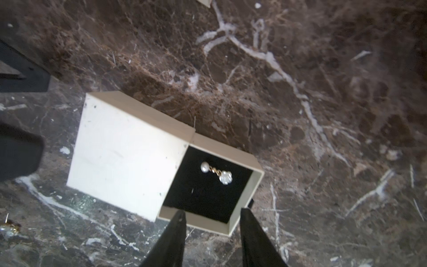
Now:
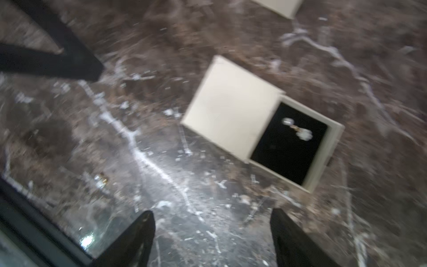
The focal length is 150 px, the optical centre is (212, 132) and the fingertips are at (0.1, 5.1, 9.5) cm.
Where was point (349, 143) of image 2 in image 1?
[282, 170]
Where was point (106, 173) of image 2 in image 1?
[14, 220]
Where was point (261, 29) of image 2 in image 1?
[168, 25]
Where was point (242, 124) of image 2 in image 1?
[145, 185]
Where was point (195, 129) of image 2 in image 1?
[86, 192]
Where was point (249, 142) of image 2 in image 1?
[156, 201]
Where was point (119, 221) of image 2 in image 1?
[51, 259]
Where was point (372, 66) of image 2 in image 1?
[317, 79]
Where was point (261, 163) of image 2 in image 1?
[179, 210]
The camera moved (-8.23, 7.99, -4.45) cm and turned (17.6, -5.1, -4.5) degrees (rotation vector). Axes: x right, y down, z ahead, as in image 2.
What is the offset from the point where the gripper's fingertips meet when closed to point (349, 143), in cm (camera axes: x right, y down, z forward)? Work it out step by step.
In image 1: (282, 170)
Lens distortion: small
With the camera's turn undone = (282, 170) rotated by (-17.6, 5.1, 4.5) degrees = (306, 236)
Disparity in y = 236 − 143 = 93 px
Pixels from centre = 236 − 132 = 104 px
Depth = (focal length × move down − pixels from centre × move ahead) ÷ disparity = (150 × 7.99 − 104 × (-4.45)) ÷ 93 = (1198.5 − (-462.8)) ÷ 93 = 1661.3 ÷ 93 = 17.9 cm
Right of the camera ≈ 16.5 cm
Down from the camera ≈ 1.2 cm
From the fingertips = (right, down, depth) − fingertips = (16.5, 1.2, 17.9) − (0.1, 5.1, 9.5) = (16.4, -3.9, 8.4) cm
If I closed now, would that point be between the fingertips? no
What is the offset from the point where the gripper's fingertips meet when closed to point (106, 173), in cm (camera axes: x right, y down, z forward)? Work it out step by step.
In image 1: (14, 220)
Lens distortion: small
With the camera's turn undone = (14, 220) rotated by (-17.6, 5.1, 4.5) degrees = (-1, 261)
Disparity in x = -1 − 106 = -107 px
Pixels from centre = -1 − 212 = -213 px
Depth = (focal length × move right − pixels from centre × move ahead) ÷ disparity = (150 × (-8.23) − (-213) × (-4.45)) ÷ (-107) = (-1234.5 − 947.85) ÷ (-107) = -2182.35 ÷ (-107) = 20.4 cm
Right of the camera ≈ -14.6 cm
Down from the camera ≈ 5.2 cm
From the fingertips = (right, down, depth) − fingertips = (-14.6, 5.2, 20.4) − (0.1, 5.1, 9.5) = (-14.7, 0.1, 10.9) cm
If I closed now, would that point be between the fingertips? no
